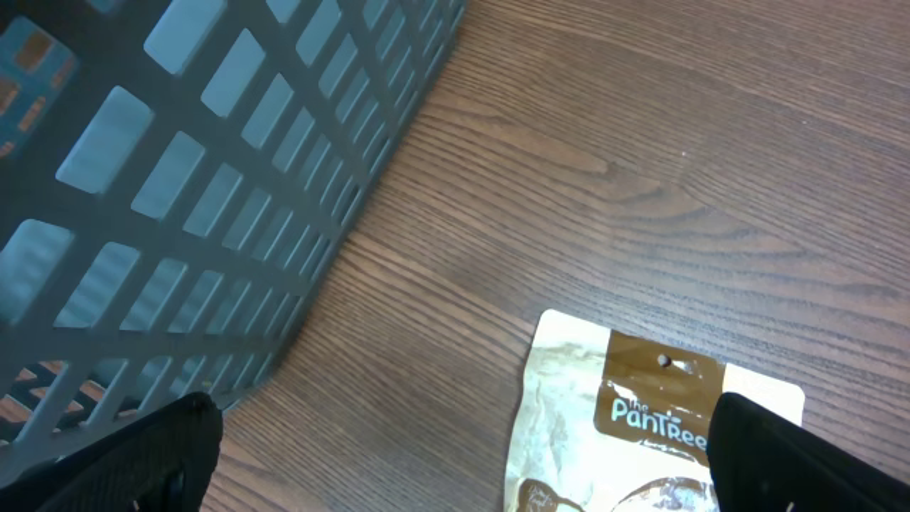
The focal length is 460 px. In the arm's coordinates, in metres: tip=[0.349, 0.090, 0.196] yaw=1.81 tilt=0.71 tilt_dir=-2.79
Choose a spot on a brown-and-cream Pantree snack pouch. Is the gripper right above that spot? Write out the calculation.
Brown-and-cream Pantree snack pouch: at (620, 396)
Going straight down, the gripper lands at: (486, 391)
Gap right in the picture ~ 0.078 m
Gap up in the picture ~ -0.001 m
Picture right, in the arm's axes = (cos(yaw), sin(yaw)) = (cos(1.81), sin(1.81)) = (-0.237, 0.972)
Picture up, in the arm's axes = (-sin(yaw), cos(yaw)) = (-0.972, -0.237)
Move = gap right * picture right + gap up * picture up = 0.078 * (-0.237, 0.972) + (-0.001) * (-0.972, -0.237) = (-0.018, 0.076) m
Goal = tip + move = (0.349, 0.090) + (-0.018, 0.076) = (0.331, 0.166) m
Distance to move = sqrt((-0.018)**2 + 0.076**2) = 0.078 m
Lined up (within 0.02 m)? 0.078 >= 0.02, so no
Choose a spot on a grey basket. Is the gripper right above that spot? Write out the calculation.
Grey basket: at (206, 115)
Going straight down, the gripper lands at: (486, 391)
Gap right in the picture ~ -0.077 m
Gap up in the picture ~ 0.085 m
Picture right, in the arm's axes = (cos(yaw), sin(yaw)) = (cos(1.81), sin(1.81)) = (-0.237, 0.972)
Picture up, in the arm's axes = (-sin(yaw), cos(yaw)) = (-0.972, -0.237)
Move = gap right * picture right + gap up * picture up = -0.077 * (-0.237, 0.972) + 0.085 * (-0.972, -0.237) = (-0.064, -0.095) m
Goal = tip + move = (0.349, 0.090) + (-0.064, -0.095) = (0.285, -0.005) m
Distance to move = sqrt((-0.064)**2 + (-0.095)**2) = 0.115 m
Lined up (within 0.02 m)? 0.115 >= 0.02, so no
